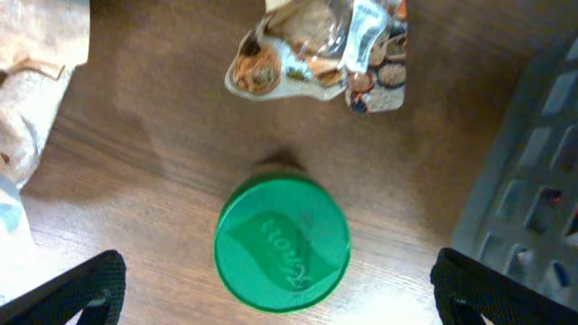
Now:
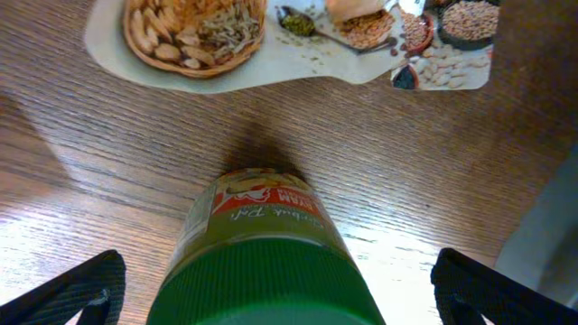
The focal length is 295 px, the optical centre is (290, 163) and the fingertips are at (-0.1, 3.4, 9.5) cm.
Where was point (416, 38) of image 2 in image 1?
[365, 84]
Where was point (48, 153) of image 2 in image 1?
[151, 152]
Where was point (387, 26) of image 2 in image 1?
[339, 75]
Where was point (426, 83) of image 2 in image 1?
[372, 108]
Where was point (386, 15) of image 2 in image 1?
[338, 71]
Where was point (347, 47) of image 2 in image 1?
[320, 85]
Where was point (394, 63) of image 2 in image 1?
[341, 91]
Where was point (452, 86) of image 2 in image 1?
[384, 108]
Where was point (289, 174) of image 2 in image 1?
[295, 167]
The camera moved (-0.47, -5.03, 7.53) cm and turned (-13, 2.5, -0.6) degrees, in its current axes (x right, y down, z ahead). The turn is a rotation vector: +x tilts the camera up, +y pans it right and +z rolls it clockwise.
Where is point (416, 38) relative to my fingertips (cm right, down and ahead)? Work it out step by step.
In image 1: (365, 84)
Lens distortion: small
Without the rotation = (365, 84) rotated by (13, -2.5, 0.6) degrees = (359, 8)
Disparity in x = 359 - 416 = -57 px
Pixels from centre = 359 - 290 = 69 px
Depth = (focal length * move right - pixels from centre * move ahead) / disparity = (295 * (-0.47) - 69 * 7.53) / (-57) = (-138.65 - 519.57) / (-57) = -658.22 / (-57) = 11.5 cm
Right of the camera = (x - centre x) * depth / focal length = (416 - 290) * 11.5 / 295 = 4.9 cm
Down from the camera = (y - centre y) * depth / focal length = (38 - 163) * 11.5 / 295 = -4.9 cm
From the fingertips = (right, down, depth) - fingertips = (4.9, -4.9, 11.5) - (-0.1, 3.4, 9.5) = (5.0, -8.3, 2.0) cm
Is that point where the fingertips would close? no
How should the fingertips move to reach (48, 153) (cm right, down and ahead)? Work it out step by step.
In image 1: (151, 152)
Lens distortion: small
Without the rotation = (151, 152) rotated by (13, -2.5, 0.6) degrees = (130, 81)
Disparity in x = 130 - 48 = 82 px
Pixels from centre = 130 - 290 = -160 px
Depth = (focal length * move right - pixels from centre * move ahead) / disparity = (295 * (-0.47) - (-160) * 7.53) / 82 = (-138.65 - (-1204.8)) / 82 = 1066.15 / 82 = 13.0 cm
Right of the camera: about -10.9 cm
Down from the camera: about -0.4 cm
From the fingertips = (right, down, depth) - fingertips = (-10.9, -0.4, 13.0) - (-0.1, 3.4, 9.5) = (-10.8, -3.8, 3.5) cm
Is that point where the fingertips would close? no
